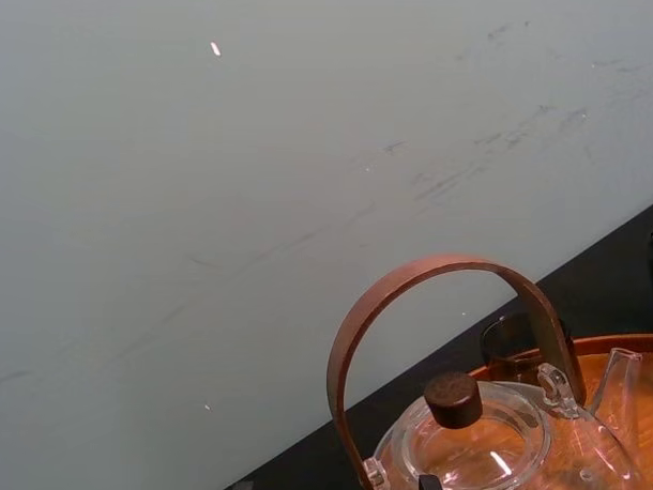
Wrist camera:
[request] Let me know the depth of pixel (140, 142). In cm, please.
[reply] 36.5 centimetres
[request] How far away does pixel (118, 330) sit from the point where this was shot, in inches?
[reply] 15.5 inches
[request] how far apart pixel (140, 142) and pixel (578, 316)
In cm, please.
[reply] 42.9 centimetres
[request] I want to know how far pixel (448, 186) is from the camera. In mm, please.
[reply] 447 millimetres
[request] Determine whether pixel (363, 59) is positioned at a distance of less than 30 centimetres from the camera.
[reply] no
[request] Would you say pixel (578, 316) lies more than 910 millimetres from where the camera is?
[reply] no
